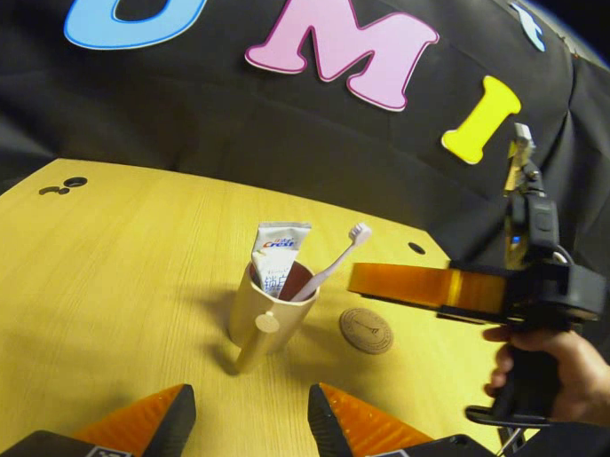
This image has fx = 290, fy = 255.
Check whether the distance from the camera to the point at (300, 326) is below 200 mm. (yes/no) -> No
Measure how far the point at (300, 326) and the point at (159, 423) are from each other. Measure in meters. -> 0.285 m
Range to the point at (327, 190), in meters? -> 0.696 m
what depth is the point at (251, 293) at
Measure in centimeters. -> 25.3 cm
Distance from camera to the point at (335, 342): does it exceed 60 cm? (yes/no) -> No
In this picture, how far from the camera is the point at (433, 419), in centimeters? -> 27.6 cm
